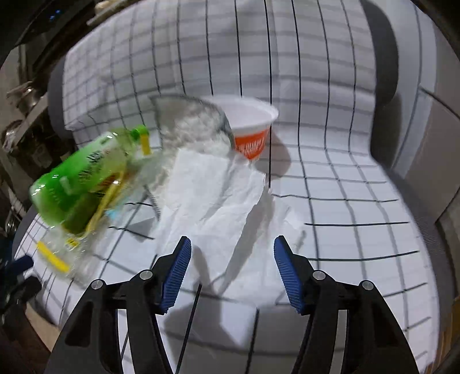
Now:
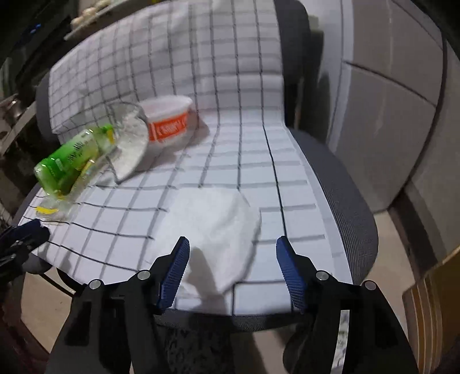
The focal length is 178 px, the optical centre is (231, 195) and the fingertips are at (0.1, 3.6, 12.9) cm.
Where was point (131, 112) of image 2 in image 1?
[195, 115]
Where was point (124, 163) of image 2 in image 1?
[170, 195]
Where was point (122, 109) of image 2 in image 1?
[178, 108]
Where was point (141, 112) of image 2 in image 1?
[224, 119]
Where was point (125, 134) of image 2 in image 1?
[178, 149]
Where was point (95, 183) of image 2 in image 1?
[125, 225]
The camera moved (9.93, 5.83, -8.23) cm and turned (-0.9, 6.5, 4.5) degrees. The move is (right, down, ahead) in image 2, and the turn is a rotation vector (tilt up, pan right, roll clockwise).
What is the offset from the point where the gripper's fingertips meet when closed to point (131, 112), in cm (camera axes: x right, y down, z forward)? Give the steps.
Match in image 1: (195, 115)
Lens distortion: too large to triangulate
Depth ~ 21.9 cm
Right of the camera ~ -15.4 cm
Down from the camera ~ -12.9 cm
From the fingertips = (right, down, depth) - fingertips = (-15.4, -12.9, 21.9) - (0.1, 3.6, 12.9) = (-15.5, -16.5, 9.0) cm
Between the fingers? no
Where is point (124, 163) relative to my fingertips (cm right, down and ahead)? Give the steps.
Match in image 1: (170, 195)
Lens distortion: too large to triangulate
Depth ~ 26.0 cm
Right of the camera ~ -18.5 cm
Down from the camera ~ -5.5 cm
From the fingertips = (right, down, depth) - fingertips = (-18.5, -5.5, 26.0) - (0.1, 3.6, 12.9) = (-18.6, -9.1, 13.1) cm
Between the fingers? no
